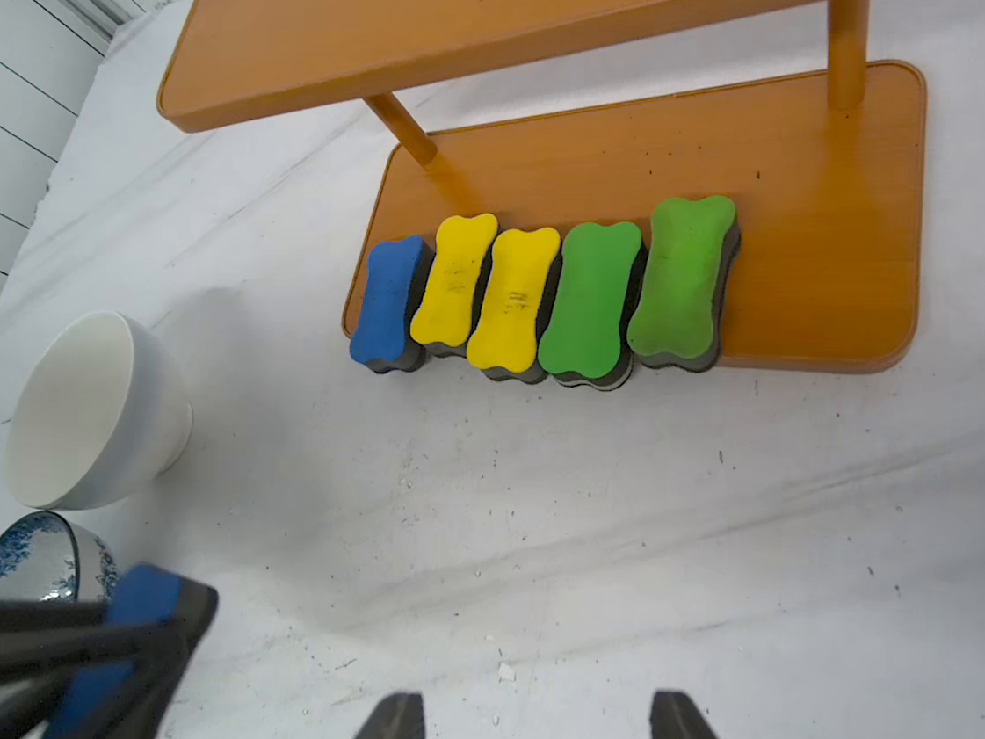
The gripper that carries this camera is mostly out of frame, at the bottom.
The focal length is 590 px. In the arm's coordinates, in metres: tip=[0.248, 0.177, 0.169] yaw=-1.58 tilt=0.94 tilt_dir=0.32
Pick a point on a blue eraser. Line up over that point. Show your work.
Blue eraser: at (387, 300)
Spot straight below the gripper: (704, 691)
Gap right in the image ≈ -0.144 m
Gap up in the image ≈ 0.178 m
Image right, in the arm's axes = (cos(yaw), sin(yaw)) = (cos(-1.58), sin(-1.58)) = (-0.009, -1.000)
Image up, in the arm's axes = (-sin(yaw), cos(yaw)) = (1.000, -0.009)
Move = gap right * image right + gap up * image up = -0.144 * (-0.009, -1.000) + 0.178 * (1.000, -0.009) = (0.179, 0.142) m
Target = tip + move = (0.248, 0.177) + (0.179, 0.142) = (0.427, 0.319) m
Distance to move = sqrt(0.179^2 + 0.142^2) = 0.228 m
Lined up already (within 0.02 m)? 0.228 >= 0.02, so no
